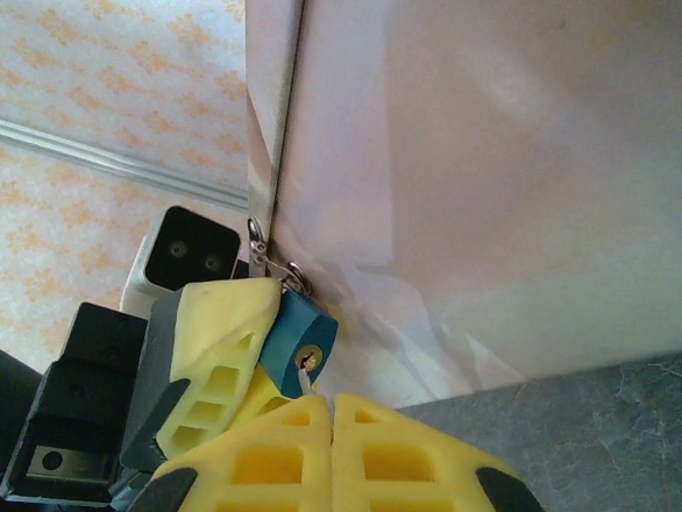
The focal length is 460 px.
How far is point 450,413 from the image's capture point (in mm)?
363

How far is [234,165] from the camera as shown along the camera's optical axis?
829 millimetres

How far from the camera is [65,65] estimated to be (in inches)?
26.34

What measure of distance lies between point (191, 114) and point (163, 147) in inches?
4.98

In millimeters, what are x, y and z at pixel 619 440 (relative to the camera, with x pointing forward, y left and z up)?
(208, -126, -84)

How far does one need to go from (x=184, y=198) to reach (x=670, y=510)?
0.86m

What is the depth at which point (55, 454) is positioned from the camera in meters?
0.15

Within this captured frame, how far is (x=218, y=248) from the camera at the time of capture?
226 mm

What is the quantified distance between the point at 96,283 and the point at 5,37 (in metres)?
0.40

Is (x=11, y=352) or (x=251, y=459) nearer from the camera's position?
(x=251, y=459)

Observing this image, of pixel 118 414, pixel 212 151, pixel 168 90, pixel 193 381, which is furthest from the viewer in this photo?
pixel 212 151

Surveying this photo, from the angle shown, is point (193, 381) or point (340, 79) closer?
point (340, 79)

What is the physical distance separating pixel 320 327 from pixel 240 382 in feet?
0.12

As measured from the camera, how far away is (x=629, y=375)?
0.21m

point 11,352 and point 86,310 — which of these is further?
point 11,352

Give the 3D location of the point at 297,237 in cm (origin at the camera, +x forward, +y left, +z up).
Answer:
(13.7, 1.3, 0.5)

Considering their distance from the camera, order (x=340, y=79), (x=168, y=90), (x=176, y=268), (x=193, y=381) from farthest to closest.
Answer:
(x=168, y=90), (x=176, y=268), (x=193, y=381), (x=340, y=79)

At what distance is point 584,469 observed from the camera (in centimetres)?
22.2

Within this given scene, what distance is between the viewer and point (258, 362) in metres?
0.14

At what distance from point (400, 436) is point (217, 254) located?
0.557ft

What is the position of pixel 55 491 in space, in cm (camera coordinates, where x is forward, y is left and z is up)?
(14.9, 9.4, -7.7)

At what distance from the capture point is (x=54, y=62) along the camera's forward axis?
668mm

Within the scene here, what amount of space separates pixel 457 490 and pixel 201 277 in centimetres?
17.9
